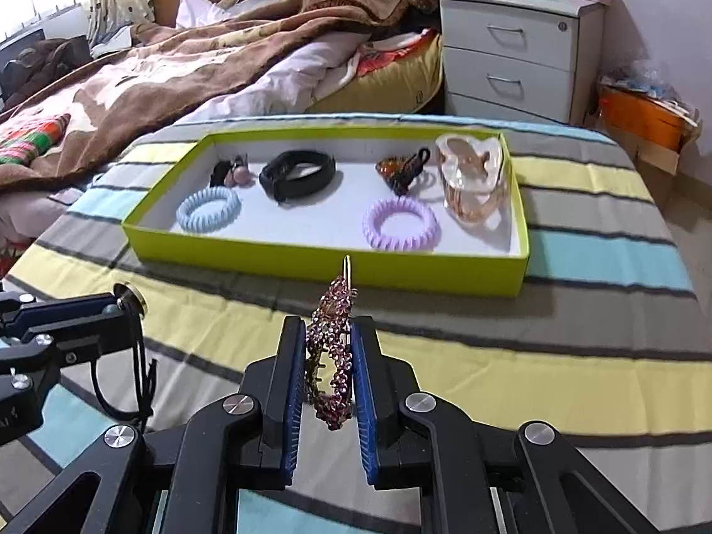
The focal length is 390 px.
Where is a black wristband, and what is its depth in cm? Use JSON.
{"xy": [276, 179], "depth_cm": 29.6}
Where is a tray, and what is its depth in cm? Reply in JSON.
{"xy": [290, 231], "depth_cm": 27.9}
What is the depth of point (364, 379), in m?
0.090
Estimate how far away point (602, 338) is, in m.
0.170
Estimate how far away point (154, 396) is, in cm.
18.8
